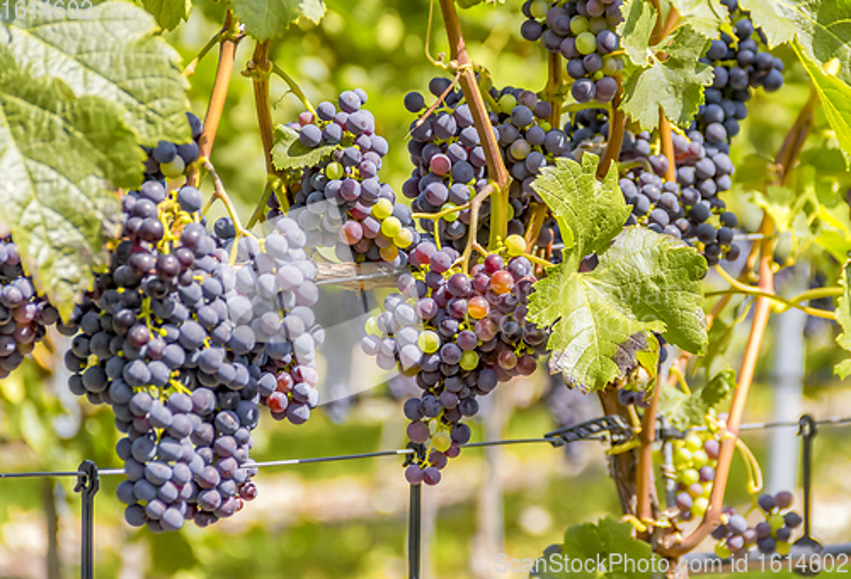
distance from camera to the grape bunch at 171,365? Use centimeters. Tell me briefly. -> The camera is separated from the grape bunch at 171,365 by 56.0 centimeters.
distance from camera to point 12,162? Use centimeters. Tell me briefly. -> The camera is separated from point 12,162 by 52.1 centimeters.
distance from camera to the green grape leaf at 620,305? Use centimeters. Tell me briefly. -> The camera is separated from the green grape leaf at 620,305 by 62.6 centimeters.
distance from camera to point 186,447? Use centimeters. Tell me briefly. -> The camera is separated from point 186,447 by 57.5 centimeters.
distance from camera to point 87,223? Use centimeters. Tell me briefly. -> The camera is separated from point 87,223 by 52.5 centimeters.
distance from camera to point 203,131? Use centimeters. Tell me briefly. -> The camera is separated from point 203,131 by 59.3 centimeters.
